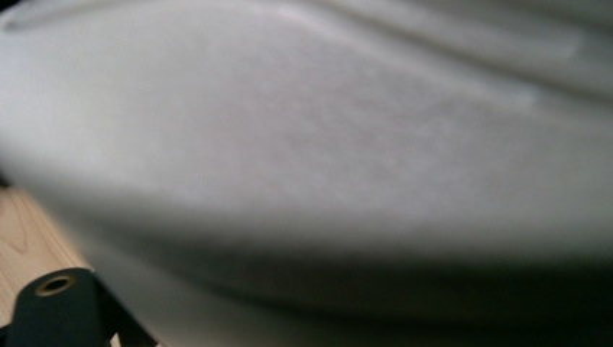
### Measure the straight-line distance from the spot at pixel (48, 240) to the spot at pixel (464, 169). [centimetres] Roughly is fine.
28 cm

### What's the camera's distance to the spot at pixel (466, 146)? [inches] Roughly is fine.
8 in

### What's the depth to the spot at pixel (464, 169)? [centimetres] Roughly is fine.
20 cm

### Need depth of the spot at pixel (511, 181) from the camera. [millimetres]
191 mm

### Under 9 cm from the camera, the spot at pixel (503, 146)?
no

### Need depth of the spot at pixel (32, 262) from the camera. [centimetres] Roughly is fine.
20 cm

